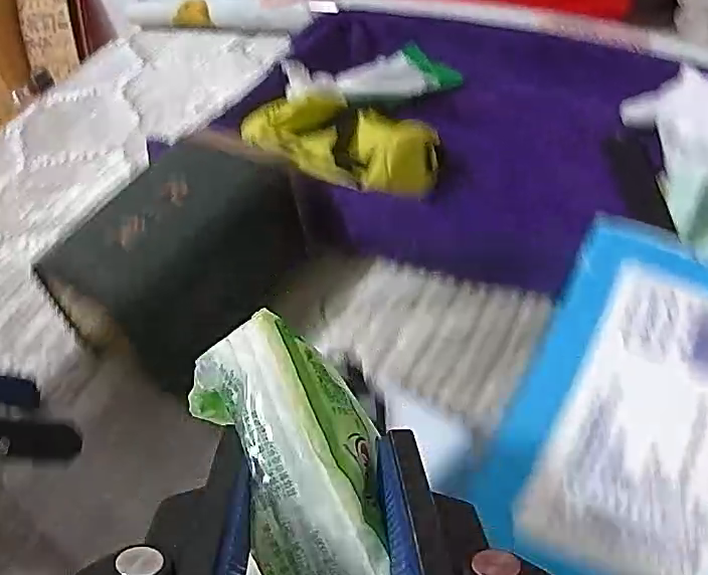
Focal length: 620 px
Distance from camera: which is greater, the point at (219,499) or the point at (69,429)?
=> the point at (69,429)
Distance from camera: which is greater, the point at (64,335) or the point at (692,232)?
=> the point at (64,335)
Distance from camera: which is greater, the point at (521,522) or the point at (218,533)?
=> the point at (521,522)
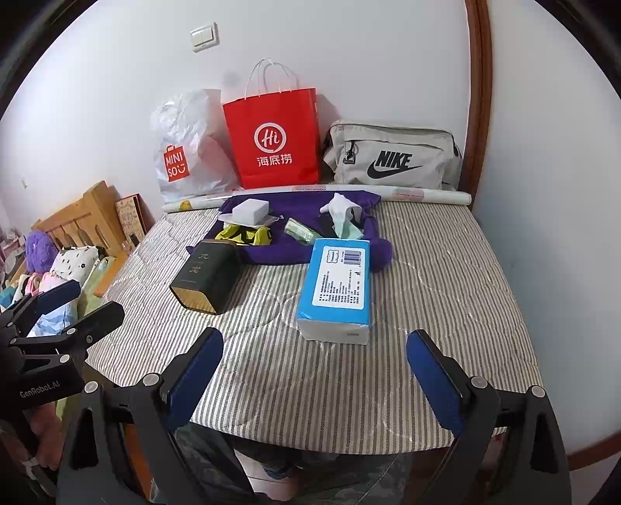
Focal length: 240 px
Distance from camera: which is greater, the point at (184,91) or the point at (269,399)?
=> the point at (184,91)
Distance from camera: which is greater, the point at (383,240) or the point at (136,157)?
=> the point at (136,157)
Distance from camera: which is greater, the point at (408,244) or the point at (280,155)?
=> the point at (280,155)
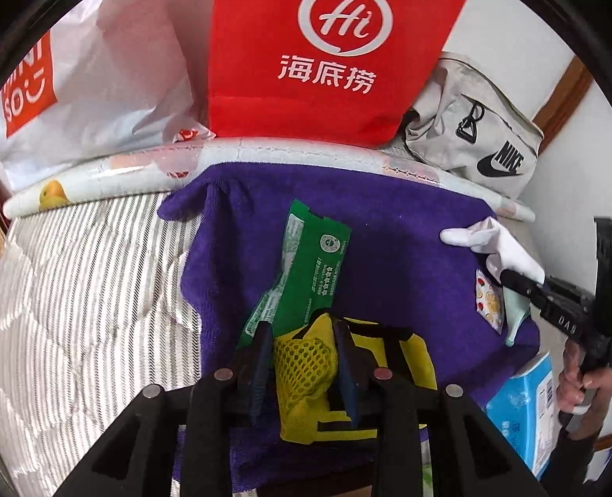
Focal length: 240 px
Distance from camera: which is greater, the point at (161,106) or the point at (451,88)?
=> the point at (451,88)
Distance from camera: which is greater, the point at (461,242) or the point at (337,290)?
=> the point at (461,242)
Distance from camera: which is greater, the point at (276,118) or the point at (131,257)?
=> the point at (276,118)
